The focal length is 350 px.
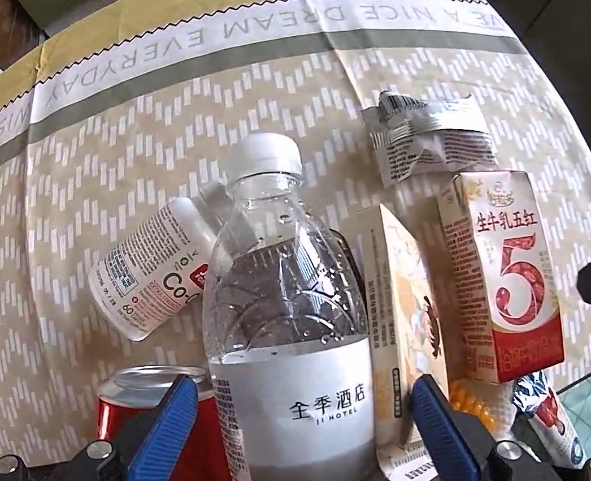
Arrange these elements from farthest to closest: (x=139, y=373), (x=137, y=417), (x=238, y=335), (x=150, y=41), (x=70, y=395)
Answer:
(x=150, y=41) > (x=70, y=395) > (x=139, y=373) > (x=238, y=335) > (x=137, y=417)

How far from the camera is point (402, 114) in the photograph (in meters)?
0.181

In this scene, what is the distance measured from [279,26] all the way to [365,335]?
0.235 meters

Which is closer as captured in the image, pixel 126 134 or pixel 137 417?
pixel 137 417

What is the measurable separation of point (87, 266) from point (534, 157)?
0.319 meters

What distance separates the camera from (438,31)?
0.778 feet

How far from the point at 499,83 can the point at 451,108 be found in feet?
0.335

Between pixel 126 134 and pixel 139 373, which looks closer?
pixel 139 373

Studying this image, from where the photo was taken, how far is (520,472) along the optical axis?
54 millimetres

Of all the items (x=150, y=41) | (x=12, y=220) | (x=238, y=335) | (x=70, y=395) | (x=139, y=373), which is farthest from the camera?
(x=150, y=41)

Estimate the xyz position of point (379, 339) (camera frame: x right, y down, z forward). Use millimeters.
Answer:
(31, 36, 120)

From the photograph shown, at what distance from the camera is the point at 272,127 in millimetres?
211

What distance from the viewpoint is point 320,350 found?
0.103 m

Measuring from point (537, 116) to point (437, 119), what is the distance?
0.424 feet

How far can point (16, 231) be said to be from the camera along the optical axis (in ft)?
0.648

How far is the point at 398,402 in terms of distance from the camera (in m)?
0.107

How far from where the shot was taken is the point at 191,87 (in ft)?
0.720

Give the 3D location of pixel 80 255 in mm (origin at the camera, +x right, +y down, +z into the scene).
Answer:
(-138, 5, 193)

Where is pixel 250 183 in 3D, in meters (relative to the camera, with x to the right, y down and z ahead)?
(-0.017, -0.023, 0.134)

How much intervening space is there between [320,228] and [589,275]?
0.122m

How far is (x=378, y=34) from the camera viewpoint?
0.764ft

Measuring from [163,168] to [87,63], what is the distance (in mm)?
147

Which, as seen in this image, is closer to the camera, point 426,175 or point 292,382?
point 292,382
